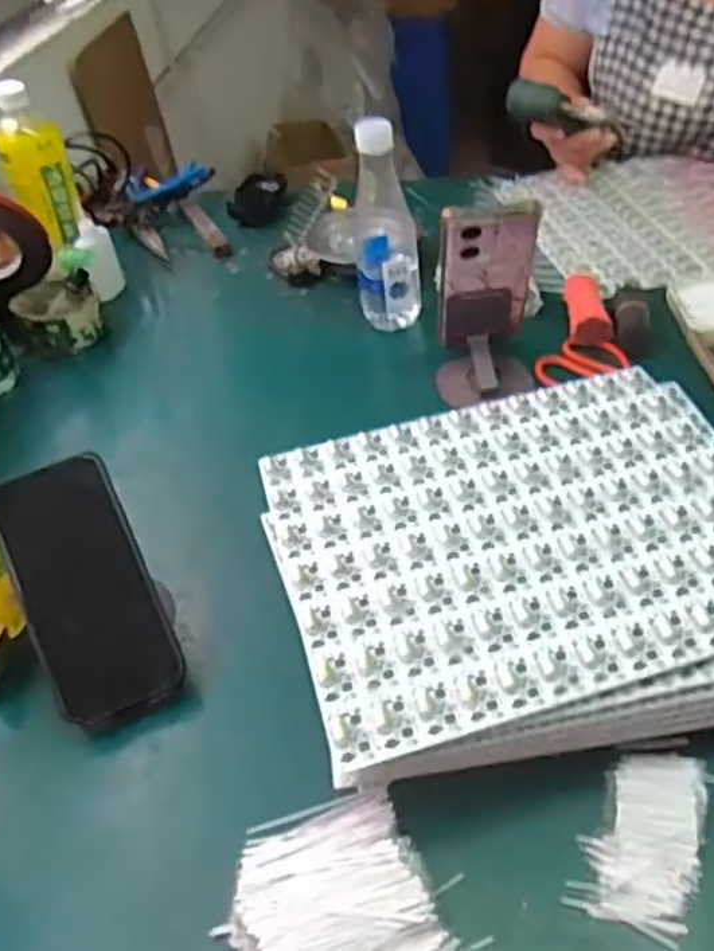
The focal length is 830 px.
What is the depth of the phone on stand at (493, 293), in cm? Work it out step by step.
Endpoints: (490, 206), (482, 401)
Actual size ≈ 16.5 cm
Size in pixels = √((490 − 482)² + (401 − 206)²) = 195 px
Depth = focal length × actual size ÷ size in pixels = 830 × 16.5 ÷ 195 = 70.2 cm
